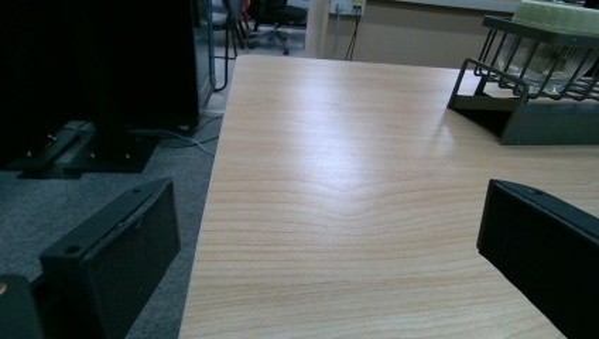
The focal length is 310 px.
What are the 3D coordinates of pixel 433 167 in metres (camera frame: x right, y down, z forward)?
(0.111, -0.002, 0.255)

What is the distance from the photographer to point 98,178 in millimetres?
1194

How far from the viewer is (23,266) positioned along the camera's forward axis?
0.857 metres

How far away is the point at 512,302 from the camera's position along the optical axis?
0.154 meters

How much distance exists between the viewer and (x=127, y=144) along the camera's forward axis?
1.319 m

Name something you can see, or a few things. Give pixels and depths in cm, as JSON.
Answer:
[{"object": "rack", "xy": [522, 91], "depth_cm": 28.4}]

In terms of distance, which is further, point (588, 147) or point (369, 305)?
point (588, 147)

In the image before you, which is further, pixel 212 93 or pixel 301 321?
pixel 212 93

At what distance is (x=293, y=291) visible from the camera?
148 mm

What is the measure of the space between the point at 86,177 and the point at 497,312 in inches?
55.04

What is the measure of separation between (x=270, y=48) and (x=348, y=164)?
10.438 ft

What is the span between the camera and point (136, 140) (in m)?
1.399

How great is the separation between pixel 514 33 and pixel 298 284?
0.982 ft

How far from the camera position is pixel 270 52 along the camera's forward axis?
118.55 inches

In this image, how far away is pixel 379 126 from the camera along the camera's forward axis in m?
0.312

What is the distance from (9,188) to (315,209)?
1.391 meters

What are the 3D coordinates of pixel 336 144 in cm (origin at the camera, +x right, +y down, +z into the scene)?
(3.3, -2.2, 27.2)

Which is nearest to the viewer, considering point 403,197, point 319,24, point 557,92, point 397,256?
point 397,256
